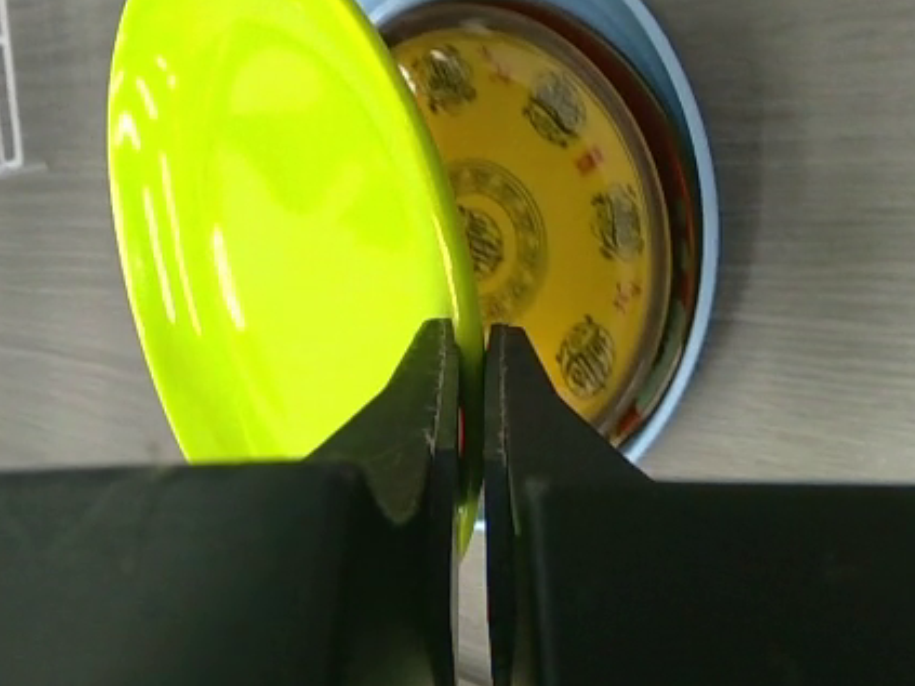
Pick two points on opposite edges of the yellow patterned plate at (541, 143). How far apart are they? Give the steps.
Real size ≈ 12.5 cm
Opposite edges: (486, 6), (626, 410)
Size in the image = sqrt((626 - 486)^2 + (410 - 6)^2) = 428 px
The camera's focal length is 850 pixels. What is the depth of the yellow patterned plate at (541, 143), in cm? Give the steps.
Depth = focal length * real size / size in the image = 850 * 12.5 / 428 = 24.8 cm
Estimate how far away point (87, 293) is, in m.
0.432
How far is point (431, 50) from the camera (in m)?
0.270
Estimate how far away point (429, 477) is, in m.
0.080
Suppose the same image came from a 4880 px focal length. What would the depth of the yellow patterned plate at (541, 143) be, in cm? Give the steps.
Depth = focal length * real size / size in the image = 4880 * 12.5 / 428 = 142.5 cm
